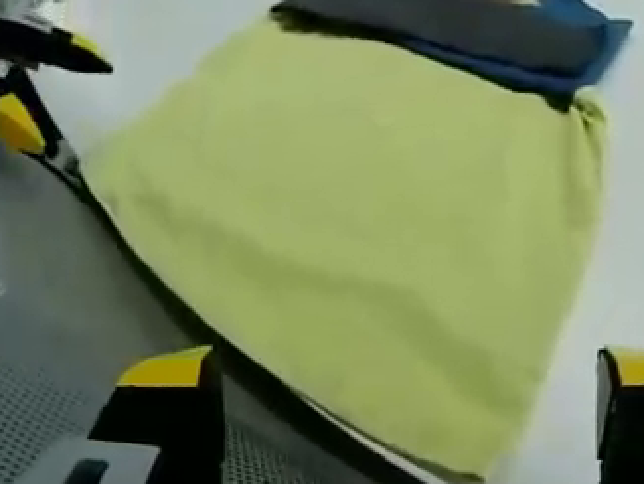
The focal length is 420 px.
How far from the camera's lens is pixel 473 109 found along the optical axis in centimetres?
26.0

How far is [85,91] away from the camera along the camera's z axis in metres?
0.419

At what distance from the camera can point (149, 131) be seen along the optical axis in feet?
1.081

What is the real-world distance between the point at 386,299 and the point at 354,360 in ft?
0.114

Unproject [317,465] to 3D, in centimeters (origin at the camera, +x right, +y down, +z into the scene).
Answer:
(-0.7, 10.9, 18.3)

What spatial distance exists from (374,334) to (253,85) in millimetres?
232

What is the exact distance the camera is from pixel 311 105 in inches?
11.74

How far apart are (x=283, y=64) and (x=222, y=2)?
21.5cm

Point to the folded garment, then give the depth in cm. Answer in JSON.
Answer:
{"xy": [457, 24], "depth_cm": 31.6}

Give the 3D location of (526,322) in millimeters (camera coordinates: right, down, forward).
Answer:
(93, 41, 178)

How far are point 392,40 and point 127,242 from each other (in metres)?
0.267

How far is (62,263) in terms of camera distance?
0.278 m

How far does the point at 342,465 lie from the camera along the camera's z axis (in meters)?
0.181

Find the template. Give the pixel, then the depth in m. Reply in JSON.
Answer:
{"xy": [358, 230], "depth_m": 0.231}

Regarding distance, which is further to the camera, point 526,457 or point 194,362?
point 526,457

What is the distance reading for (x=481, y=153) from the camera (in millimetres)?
239

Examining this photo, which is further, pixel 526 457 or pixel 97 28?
pixel 97 28

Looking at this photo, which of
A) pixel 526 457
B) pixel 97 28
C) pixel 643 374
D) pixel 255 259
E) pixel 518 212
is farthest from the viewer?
pixel 97 28

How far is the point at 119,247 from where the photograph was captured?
0.279 metres
